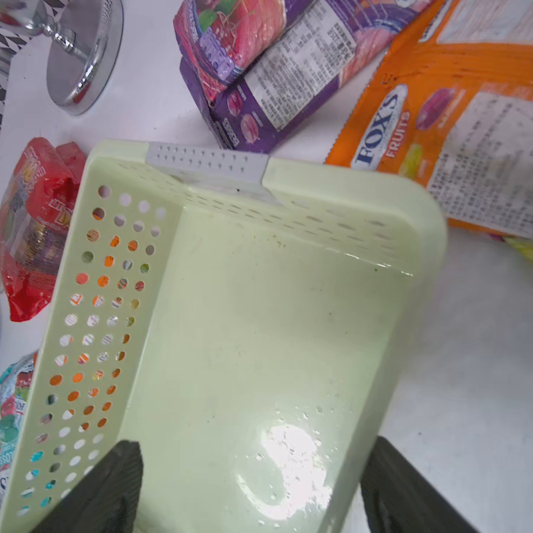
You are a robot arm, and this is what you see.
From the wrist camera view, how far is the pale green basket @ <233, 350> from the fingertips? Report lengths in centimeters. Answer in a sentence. I'd put it at 12 centimeters.
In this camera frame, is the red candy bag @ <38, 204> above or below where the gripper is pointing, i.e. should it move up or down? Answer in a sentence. Head up to aim at the red candy bag @ <38, 204>.
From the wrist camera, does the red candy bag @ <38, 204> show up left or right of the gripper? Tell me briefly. Going by the photo, left.
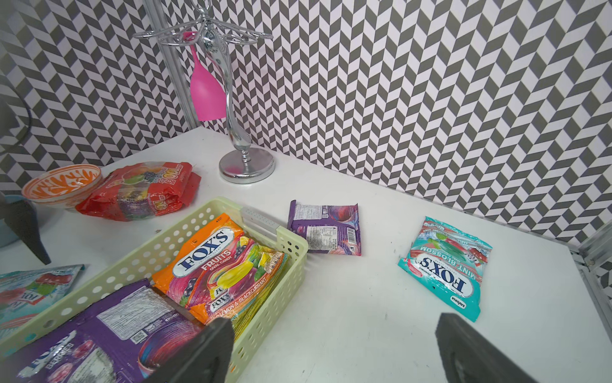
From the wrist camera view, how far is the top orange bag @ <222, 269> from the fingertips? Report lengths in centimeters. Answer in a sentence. I'd put it at 29 centimeters.
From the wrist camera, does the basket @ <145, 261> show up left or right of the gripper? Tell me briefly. Going by the photo, left.
